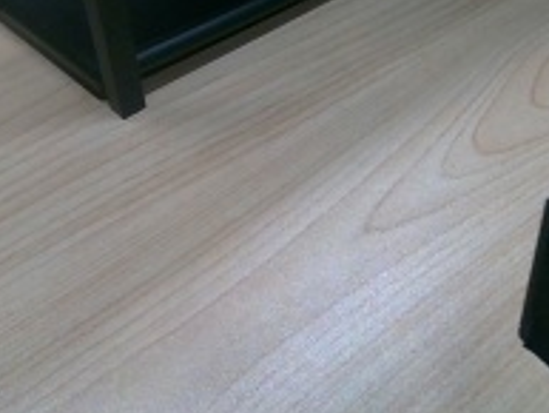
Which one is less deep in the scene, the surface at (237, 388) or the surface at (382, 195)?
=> The surface at (237, 388), by the look of it.
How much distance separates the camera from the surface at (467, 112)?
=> Estimated at 18.1 cm.
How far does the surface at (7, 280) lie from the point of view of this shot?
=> The surface at (7, 280) sits about 13.7 cm away.
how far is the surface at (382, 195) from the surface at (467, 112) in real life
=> ~4.3 cm
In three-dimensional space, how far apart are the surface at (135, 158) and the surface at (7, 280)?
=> Approximately 5.0 cm.
